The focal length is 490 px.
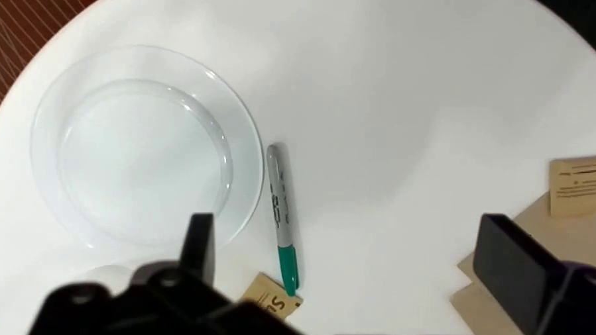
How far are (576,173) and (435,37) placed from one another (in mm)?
155

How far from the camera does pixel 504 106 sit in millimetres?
375

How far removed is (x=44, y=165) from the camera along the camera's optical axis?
0.37 metres

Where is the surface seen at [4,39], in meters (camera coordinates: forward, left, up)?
(0.576, 0.364, 0.160)

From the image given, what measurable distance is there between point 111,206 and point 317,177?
17.2cm

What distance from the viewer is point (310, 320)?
0.44 meters

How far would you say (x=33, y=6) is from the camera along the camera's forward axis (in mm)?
564

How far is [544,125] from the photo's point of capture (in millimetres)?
381

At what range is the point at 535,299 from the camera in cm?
13.4

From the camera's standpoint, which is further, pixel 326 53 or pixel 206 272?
pixel 326 53

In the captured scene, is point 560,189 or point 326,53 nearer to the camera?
point 326,53

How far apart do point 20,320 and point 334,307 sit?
0.954 ft

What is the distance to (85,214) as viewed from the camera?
39.3 cm

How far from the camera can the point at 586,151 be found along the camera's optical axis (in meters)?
0.39

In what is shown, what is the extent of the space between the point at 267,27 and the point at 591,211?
0.29m

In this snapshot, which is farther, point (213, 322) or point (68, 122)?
point (68, 122)

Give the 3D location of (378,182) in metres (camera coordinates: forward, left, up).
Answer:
(0.396, -0.064, -0.012)
